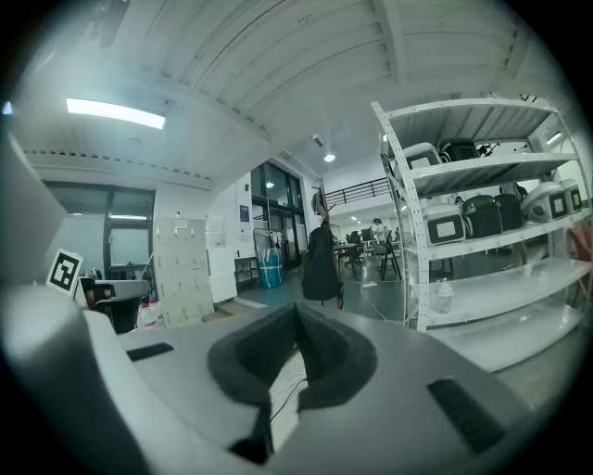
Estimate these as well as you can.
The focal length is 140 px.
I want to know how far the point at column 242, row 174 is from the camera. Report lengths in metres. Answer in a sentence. The camera sees the point at column 242, row 174 at a depth of 2.53 metres.
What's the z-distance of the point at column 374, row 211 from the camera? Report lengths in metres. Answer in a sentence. The picture puts the point at column 374, row 211 at a depth of 6.28 metres.
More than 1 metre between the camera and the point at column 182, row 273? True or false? True
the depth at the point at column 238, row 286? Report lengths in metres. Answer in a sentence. Relative to the camera, the point at column 238, row 286 sits at a depth of 3.01 metres.
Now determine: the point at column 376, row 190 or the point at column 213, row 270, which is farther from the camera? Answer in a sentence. As for the point at column 376, row 190 and the point at column 213, row 270, the farther away is the point at column 376, row 190.
